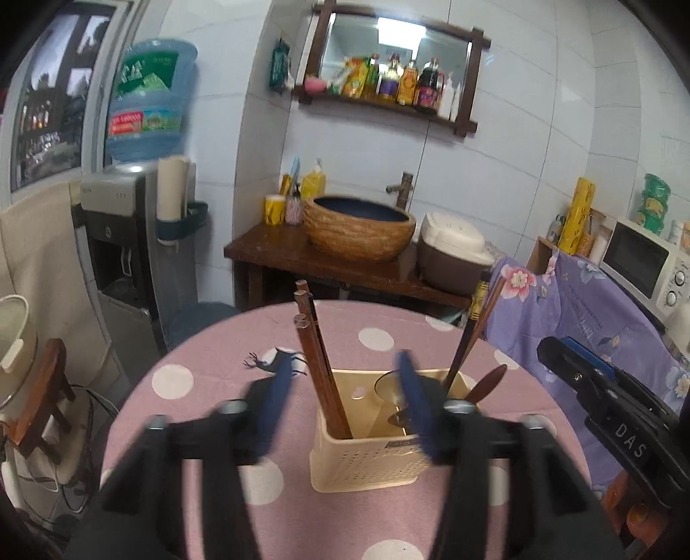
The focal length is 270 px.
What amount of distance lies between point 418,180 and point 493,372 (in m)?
1.025

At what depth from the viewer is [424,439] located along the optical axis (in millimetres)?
78

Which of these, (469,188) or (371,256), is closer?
(371,256)

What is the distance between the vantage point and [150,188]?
521 millimetres

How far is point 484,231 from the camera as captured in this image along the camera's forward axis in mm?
1110

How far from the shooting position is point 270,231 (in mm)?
943

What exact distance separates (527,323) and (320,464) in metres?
0.787

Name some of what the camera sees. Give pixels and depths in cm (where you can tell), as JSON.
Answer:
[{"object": "gold band", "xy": [476, 304]}, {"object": "water dispenser", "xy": [138, 241]}, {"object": "pink dotted round table", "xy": [207, 387], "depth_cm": 33.6}, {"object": "microwave", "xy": [647, 262]}, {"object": "cream perforated utensil basket", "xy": [367, 461], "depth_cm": 19.4}, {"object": "wooden spoon", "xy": [487, 381], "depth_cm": 19.5}]

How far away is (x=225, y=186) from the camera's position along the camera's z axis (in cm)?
74.0

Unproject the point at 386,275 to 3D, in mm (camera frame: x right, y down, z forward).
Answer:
(120, -42, 783)

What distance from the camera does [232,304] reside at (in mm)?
952

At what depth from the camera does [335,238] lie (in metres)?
0.770

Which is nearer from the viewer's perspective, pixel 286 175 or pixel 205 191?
pixel 205 191

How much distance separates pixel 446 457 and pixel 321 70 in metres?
1.277

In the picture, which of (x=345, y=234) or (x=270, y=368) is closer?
(x=270, y=368)

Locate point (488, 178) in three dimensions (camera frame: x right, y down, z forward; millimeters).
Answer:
(641, -495, 991)

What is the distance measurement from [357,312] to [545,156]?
119.2 cm

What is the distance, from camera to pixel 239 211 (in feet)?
2.696
